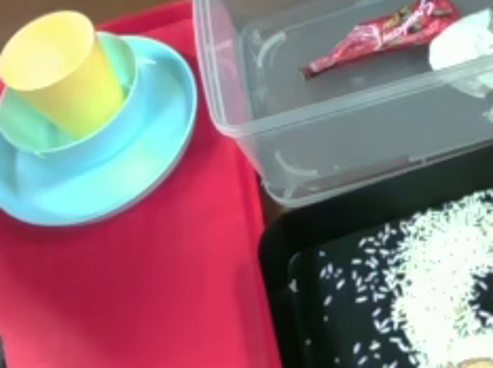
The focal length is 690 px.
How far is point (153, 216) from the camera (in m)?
0.515
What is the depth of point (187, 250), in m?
0.492
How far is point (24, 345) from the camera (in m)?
0.474
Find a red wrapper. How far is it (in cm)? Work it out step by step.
Pixel: (411, 26)
Opposite edges: (303, 72), (454, 6)
Span in the image = sqrt((454 - 303)^2 + (72 - 6)^2) = 165 px
Physical span: about 13.3 cm
Depth = focal length * physical span / span in the image = 690 * 13.3 / 165 = 55.6 cm
